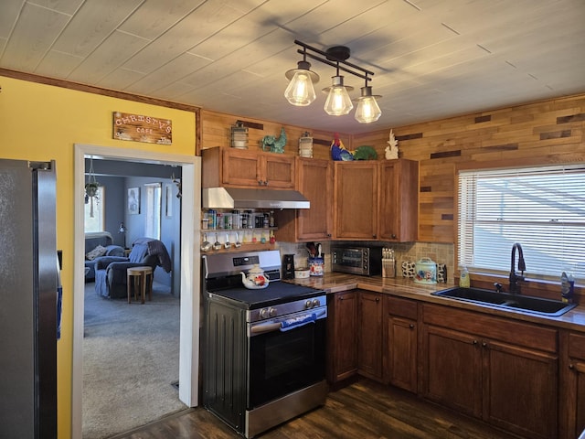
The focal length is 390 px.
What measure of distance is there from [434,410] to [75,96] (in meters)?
3.55

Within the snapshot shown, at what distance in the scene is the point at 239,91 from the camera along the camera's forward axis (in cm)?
273

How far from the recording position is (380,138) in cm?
411

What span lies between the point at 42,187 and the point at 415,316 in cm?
281

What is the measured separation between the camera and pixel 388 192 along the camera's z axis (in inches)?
146

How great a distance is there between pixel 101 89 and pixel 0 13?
41.2 inches

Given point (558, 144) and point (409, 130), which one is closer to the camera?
point (558, 144)

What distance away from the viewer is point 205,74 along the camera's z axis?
94.5 inches

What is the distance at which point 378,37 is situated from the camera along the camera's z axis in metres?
1.86

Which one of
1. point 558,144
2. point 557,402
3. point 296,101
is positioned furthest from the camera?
point 558,144

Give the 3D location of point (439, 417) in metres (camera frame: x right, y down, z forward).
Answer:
(1.15, 1.54, 3.01)

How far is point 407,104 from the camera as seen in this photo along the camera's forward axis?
308 cm

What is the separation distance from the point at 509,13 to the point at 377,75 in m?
0.86

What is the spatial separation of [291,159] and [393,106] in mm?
986

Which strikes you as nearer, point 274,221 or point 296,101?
point 296,101

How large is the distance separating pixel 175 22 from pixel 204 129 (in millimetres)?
1546

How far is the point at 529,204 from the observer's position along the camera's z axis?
3119 mm

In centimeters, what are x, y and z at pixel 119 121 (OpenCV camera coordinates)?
(-124, -70, 276)

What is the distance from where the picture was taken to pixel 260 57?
211cm

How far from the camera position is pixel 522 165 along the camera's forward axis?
3.09m

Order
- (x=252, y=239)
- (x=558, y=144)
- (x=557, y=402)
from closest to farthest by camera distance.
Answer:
1. (x=557, y=402)
2. (x=558, y=144)
3. (x=252, y=239)

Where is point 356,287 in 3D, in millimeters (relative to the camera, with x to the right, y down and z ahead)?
(598, 632, 3582)
